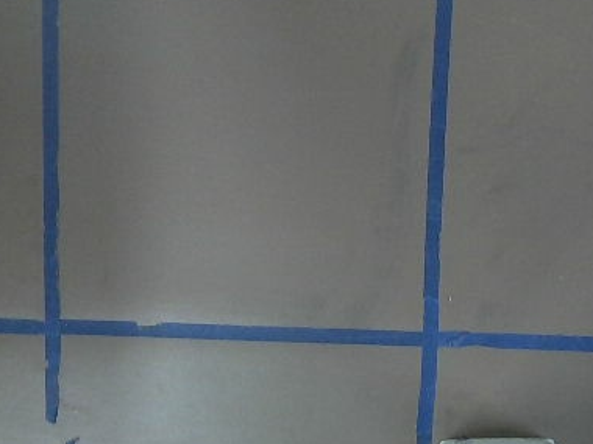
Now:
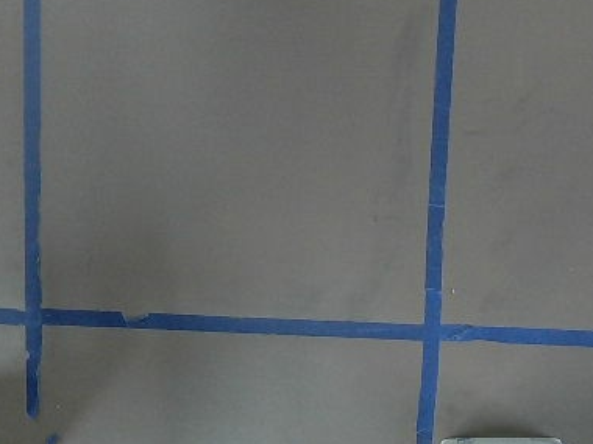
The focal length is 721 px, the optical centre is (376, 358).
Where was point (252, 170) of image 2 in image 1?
[258, 187]
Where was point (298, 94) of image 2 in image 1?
[302, 115]
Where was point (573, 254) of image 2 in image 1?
[563, 264]
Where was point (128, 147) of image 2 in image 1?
[142, 166]
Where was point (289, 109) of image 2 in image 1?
[293, 130]
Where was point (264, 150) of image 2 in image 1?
[270, 168]
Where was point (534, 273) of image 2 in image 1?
[526, 282]
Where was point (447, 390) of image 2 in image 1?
[445, 393]
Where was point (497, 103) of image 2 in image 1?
[489, 122]
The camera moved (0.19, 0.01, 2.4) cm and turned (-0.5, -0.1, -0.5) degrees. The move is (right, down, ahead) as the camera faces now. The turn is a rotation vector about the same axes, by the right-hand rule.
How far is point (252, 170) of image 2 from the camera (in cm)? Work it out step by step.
Match in image 1: (258, 187)
Lens distortion: small
Corrected for the turn = (258, 187) rotated by (0.5, 0.1, 0.5) degrees = (261, 179)
Parallax in x = 261 - 252 = 9 px, too small to triangulate
Estimated depth ≈ 43.1 cm
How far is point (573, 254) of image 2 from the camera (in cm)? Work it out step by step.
Match in image 1: (563, 264)
Lens distortion: small
Corrected for the turn = (563, 264) rotated by (0.5, 0.1, 0.5) degrees = (565, 259)
Parallax in x = 565 - 573 = -8 px, too small to triangulate
Estimated depth ≈ 43.8 cm
